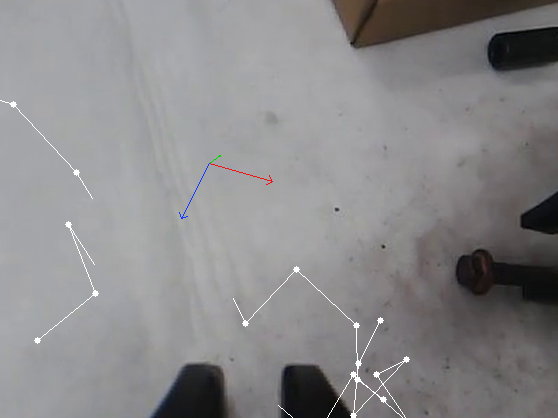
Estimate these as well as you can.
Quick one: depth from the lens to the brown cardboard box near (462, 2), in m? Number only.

0.353

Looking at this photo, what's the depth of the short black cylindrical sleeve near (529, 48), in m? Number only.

0.357

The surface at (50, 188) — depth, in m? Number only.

0.304

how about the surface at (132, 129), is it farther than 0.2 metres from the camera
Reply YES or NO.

YES.

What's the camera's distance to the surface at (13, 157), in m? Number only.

0.306

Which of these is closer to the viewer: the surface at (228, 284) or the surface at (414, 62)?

surface at (228, 284)

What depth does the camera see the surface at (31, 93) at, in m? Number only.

0.319

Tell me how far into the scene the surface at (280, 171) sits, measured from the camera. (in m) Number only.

0.325

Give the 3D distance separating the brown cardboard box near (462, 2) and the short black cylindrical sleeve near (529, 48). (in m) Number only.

0.040

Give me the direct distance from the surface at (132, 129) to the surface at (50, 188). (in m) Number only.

0.047

